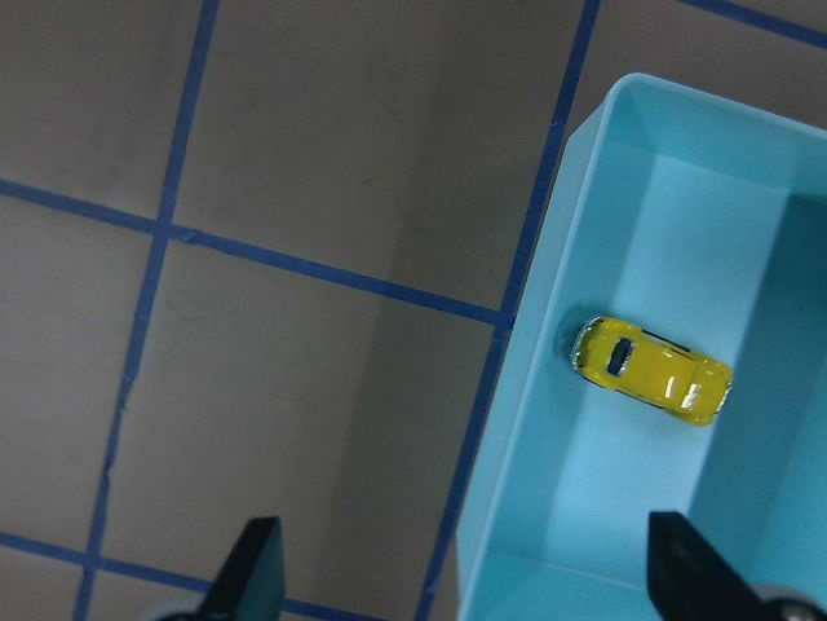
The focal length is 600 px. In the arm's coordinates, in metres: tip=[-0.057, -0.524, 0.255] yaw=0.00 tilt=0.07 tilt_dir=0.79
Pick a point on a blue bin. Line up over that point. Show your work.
Blue bin: pixel (685, 229)
Going straight down, the gripper lands at: (419, 375)
Offset right in the image ~ 0.181 m
Offset up in the image ~ 0.096 m
Image right, in the arm's axes = (cos(yaw), sin(yaw)) = (cos(0.00), sin(0.00)) = (1.000, 0.000)
Image up, in the arm's axes = (-sin(yaw), cos(yaw)) = (0.000, 1.000)
Move = offset right * image right + offset up * image up = 0.181 * (1.000, 0.000) + 0.096 * (0.000, 1.000) = (0.181, 0.096) m
Goal = tip + move = (-0.057, -0.524) + (0.181, 0.096) = (0.124, -0.428) m
Length of the move = sqrt(0.181**2 + 0.096**2) = 0.205 m
Lined up before the move (within 0.02 m)? 0.205 >= 0.02, so no
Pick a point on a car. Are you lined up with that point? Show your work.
Car: pixel (615, 355)
Going straight down, the gripper lands at: (419, 375)
Offset right in the image ~ 0.124 m
Offset up in the image ~ 0.015 m
Image right, in the arm's axes = (cos(yaw), sin(yaw)) = (cos(0.00), sin(0.00)) = (1.000, 0.000)
Image up, in the arm's axes = (-sin(yaw), cos(yaw)) = (0.000, 1.000)
Move = offset right * image right + offset up * image up = 0.124 * (1.000, 0.000) + 0.015 * (0.000, 1.000) = (0.124, 0.015) m
Goal = tip + move = (-0.057, -0.524) + (0.124, 0.015) = (0.067, -0.509) m
Length of the move = sqrt(0.124**2 + 0.015**2) = 0.125 m
Lined up (within 0.02 m)? 0.125 >= 0.02, so no
